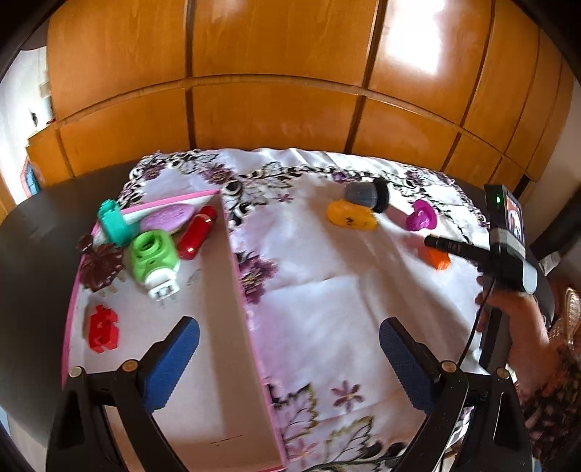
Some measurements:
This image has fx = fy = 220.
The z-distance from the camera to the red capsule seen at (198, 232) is 231 millimeters.
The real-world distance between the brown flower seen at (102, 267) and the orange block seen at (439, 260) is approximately 420 millimeters.
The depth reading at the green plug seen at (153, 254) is 187 millimeters.
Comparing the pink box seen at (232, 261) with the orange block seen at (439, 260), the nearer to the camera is the pink box.
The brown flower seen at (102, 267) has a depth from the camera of 171 millimeters.
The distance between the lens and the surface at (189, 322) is 97 millimeters.
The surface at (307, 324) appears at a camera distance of 201 millimeters.
